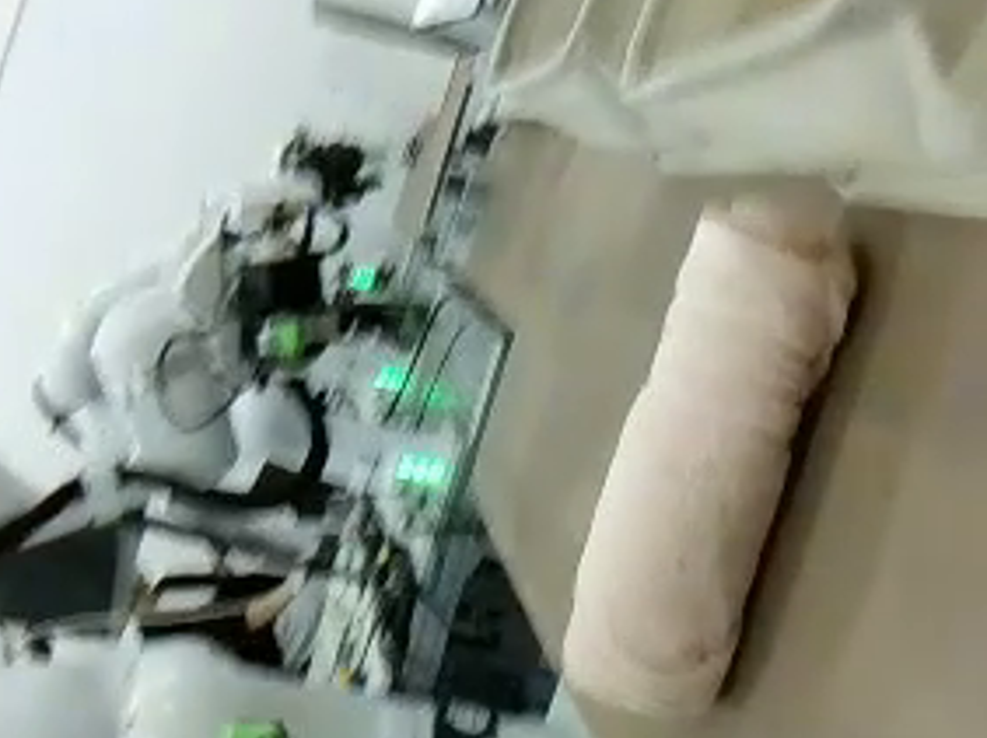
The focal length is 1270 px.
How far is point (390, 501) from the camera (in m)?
2.23
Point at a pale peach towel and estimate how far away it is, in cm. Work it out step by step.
Pixel: (764, 285)
Edge pixels: (622, 704), (790, 210)
Size in the image = sqrt((790 - 622)^2 + (704 - 210)^2) = 522 px
Real size ≈ 21.5 cm
Depth = focal length * real size / size in the image = 1270 * 21.5 / 522 = 52.3 cm
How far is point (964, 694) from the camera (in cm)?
38.6
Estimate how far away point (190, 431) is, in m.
1.03
